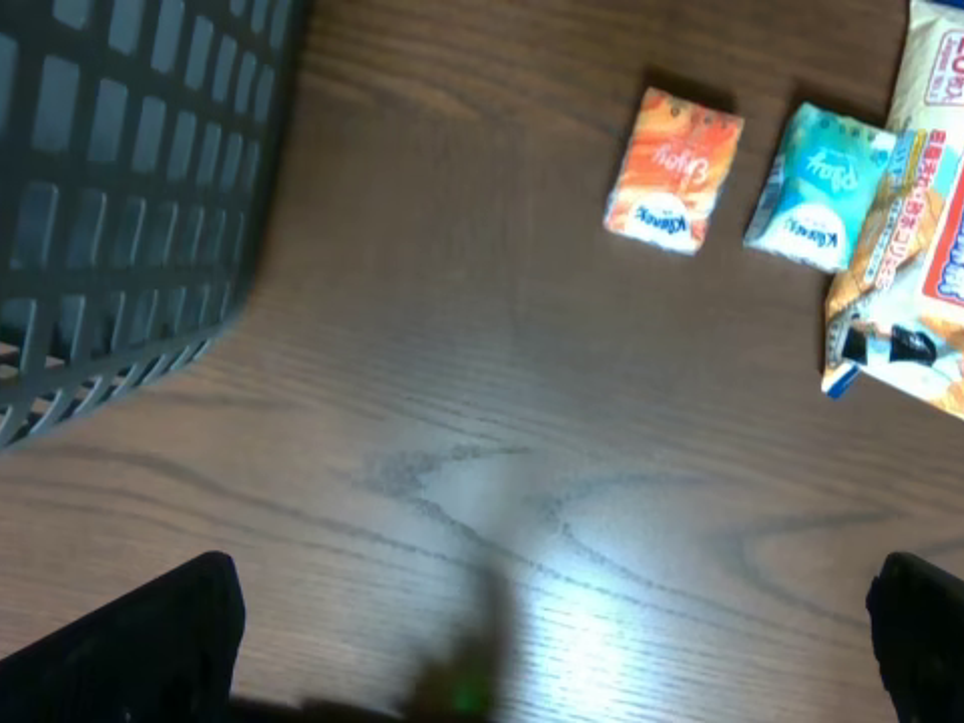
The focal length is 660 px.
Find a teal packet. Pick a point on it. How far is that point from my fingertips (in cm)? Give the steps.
Where the fingertips would meet: pixel (543, 593), depth ≈ 9.5 cm
Teal packet: pixel (836, 151), depth ≈ 32.5 cm
Ahead = object depth − fingertip depth = 32.5 − 9.5 = 23.0 cm
Right of the fingertips ≈ 14.5 cm
Down from the fingertips ≈ -14.0 cm
Straight-line distance = √(ahead² + right² + down²) = √(23.0² + 14.5² + (-14.0)²) = 30.6 cm
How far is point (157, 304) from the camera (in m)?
0.273
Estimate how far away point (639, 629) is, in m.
0.398
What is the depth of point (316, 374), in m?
0.387
